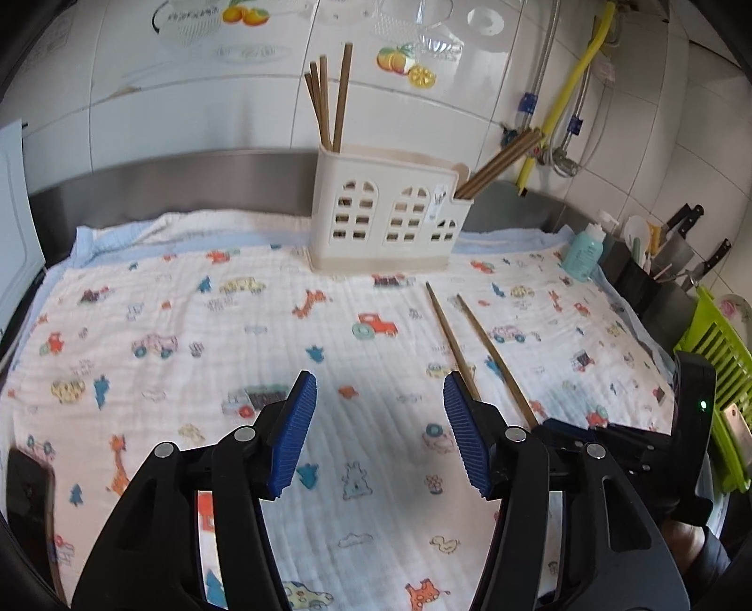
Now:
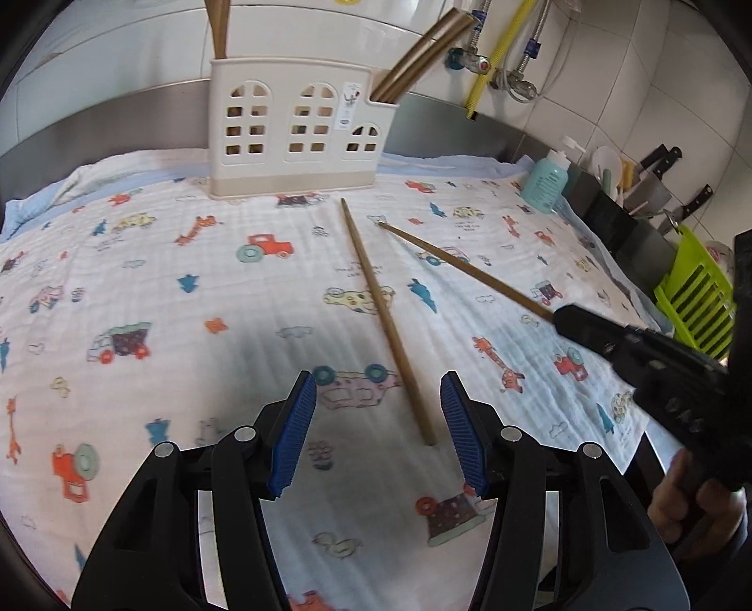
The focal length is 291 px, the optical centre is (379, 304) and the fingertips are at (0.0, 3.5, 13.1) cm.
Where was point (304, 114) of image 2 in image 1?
[402, 210]
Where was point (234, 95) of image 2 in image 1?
[345, 188]
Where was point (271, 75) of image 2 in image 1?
[380, 175]
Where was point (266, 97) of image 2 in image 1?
[373, 193]
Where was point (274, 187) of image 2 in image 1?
[369, 267]
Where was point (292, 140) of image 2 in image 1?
[389, 231]
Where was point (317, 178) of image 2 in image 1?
[404, 262]
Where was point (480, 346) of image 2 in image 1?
[534, 407]
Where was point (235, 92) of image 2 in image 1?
[347, 186]
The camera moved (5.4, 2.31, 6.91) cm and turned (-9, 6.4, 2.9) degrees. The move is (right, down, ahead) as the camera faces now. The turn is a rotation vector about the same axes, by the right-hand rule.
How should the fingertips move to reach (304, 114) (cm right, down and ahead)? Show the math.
In image 1: (402, 210)
Lens distortion: too large to triangulate
Estimated depth ≈ 21.8 cm
Right of the camera ≈ -6.8 cm
Down from the camera ≈ -17.3 cm
Offset = (right, down, depth) - fingertips = (-6.8, -17.3, 21.8) - (0.0, 3.5, 13.1) = (-6.8, -20.8, 8.7) cm
If I closed now, would that point be between the fingertips? no
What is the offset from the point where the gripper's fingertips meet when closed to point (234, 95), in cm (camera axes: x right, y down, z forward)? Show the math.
In image 1: (345, 188)
Lens distortion: too large to triangulate
Estimated depth ≈ 17.5 cm
Right of the camera ≈ -12.3 cm
Down from the camera ≈ -17.7 cm
Offset = (right, down, depth) - fingertips = (-12.3, -17.7, 17.5) - (0.0, 3.5, 13.1) = (-12.3, -21.2, 4.4) cm
If I closed now, would that point be between the fingertips? no
